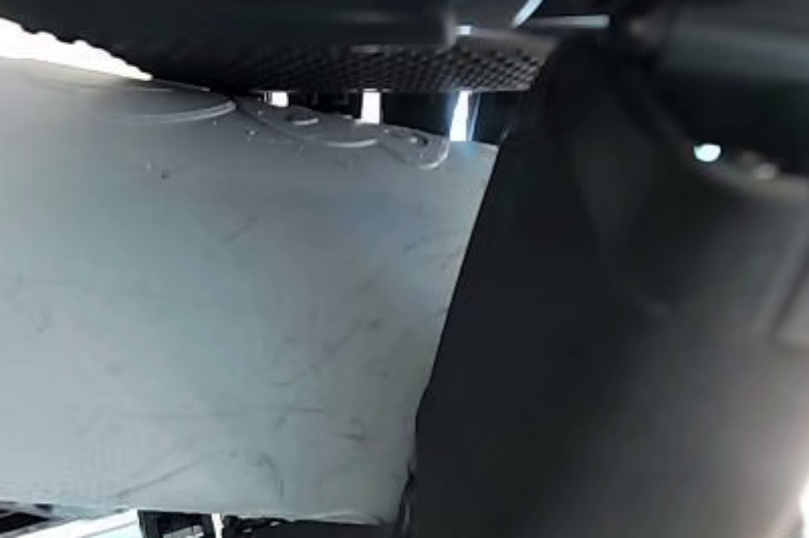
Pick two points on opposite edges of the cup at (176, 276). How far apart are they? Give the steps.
True size ≈ 6.4 cm
Edges: (136, 508), (208, 95)
Apparent size = √((208 - 136)² + (508 - 95)²) = 419 px
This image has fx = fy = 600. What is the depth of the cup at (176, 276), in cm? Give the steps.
Distance = focal length · true size / apparent size = 600 · 6.4 / 419 = 9.2 cm
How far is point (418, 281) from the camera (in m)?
0.088
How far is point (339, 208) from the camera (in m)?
0.090
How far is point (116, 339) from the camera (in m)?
0.086
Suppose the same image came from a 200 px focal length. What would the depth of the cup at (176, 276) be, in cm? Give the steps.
Distance = focal length · true size / apparent size = 200 · 6.4 / 419 = 3.1 cm
